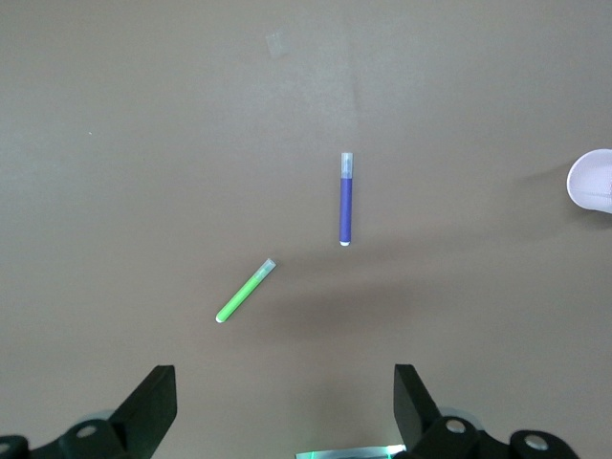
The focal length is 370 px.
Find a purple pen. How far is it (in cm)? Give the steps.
Position in the image: (347, 157)
Opposite edges: (344, 246), (347, 153)
Size in pixels = sqrt((347 - 344)^2 + (246 - 153)^2) = 93 px
Real size ≈ 13.3 cm
Distance = focal length * real size / size in pixels = 370 * 13.3 / 93 = 52.9 cm
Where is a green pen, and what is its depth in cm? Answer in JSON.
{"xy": [264, 270], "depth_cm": 56.4}
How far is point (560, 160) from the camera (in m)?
0.497
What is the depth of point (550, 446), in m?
0.092
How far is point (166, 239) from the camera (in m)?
0.572
